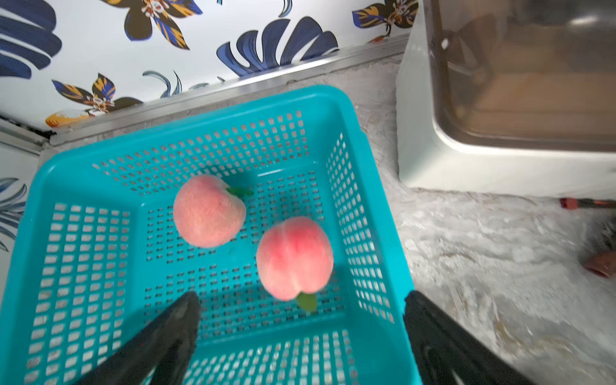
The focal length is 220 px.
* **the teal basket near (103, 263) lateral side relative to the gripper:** left
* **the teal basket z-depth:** 25.9 cm
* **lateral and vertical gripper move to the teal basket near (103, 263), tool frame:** 24.0 cm to the left; 11.1 cm down
